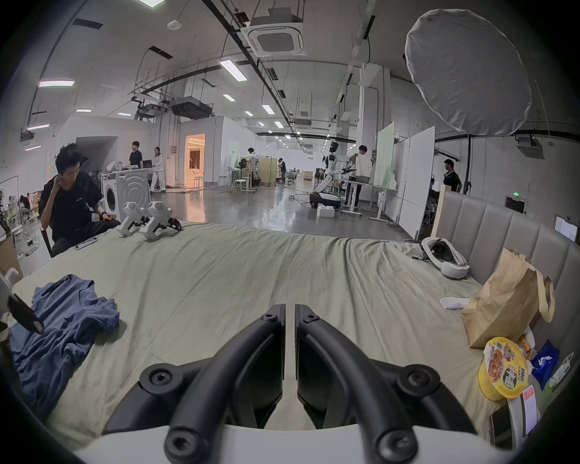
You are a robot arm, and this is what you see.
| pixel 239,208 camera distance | 3.7 m |
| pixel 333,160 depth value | 3.5 m |
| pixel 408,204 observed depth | 2.6 m |
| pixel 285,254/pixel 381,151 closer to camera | pixel 285,254 |
